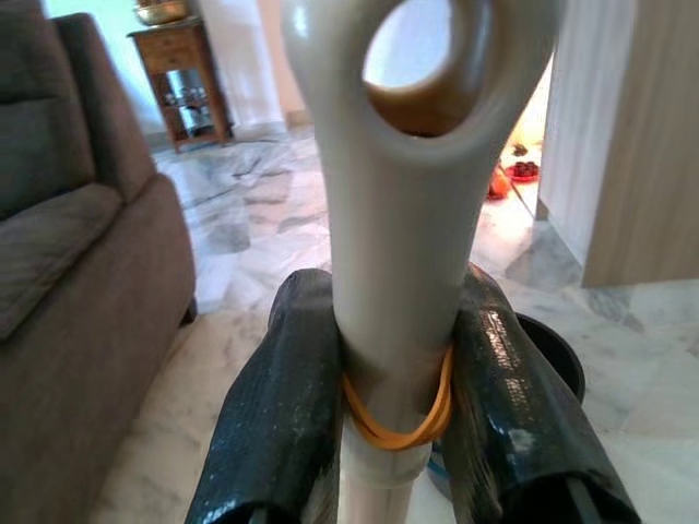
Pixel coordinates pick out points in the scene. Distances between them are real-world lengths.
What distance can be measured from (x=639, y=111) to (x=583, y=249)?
394 millimetres

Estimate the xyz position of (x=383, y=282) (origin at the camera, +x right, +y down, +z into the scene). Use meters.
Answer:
(0.004, 0.003, 0.065)

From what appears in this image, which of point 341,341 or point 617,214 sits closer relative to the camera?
point 341,341

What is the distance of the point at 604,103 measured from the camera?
1070 millimetres

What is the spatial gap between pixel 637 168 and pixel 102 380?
1252 mm

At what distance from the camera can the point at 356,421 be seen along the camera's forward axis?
0.249 ft

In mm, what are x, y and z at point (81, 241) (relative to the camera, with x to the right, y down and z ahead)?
(-526, -33, 858)

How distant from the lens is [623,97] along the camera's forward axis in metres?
0.96

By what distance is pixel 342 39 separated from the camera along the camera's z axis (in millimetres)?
66

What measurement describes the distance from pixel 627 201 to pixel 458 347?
1.23 meters

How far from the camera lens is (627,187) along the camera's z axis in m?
1.07

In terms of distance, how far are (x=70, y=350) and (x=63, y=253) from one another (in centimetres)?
18.2

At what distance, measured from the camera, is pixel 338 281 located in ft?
0.23

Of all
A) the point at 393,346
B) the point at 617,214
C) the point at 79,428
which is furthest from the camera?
the point at 617,214

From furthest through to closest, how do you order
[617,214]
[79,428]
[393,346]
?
[617,214] → [79,428] → [393,346]

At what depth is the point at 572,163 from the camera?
4.199 feet

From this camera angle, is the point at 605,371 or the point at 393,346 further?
the point at 605,371

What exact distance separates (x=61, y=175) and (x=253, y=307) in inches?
25.77

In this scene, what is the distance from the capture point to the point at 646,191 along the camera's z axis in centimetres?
107.9

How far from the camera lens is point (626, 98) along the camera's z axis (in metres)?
0.96

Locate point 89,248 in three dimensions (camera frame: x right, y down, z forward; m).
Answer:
(-0.524, -0.021, 0.879)

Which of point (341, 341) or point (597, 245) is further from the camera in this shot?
point (597, 245)

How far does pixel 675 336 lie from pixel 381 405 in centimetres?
126.9
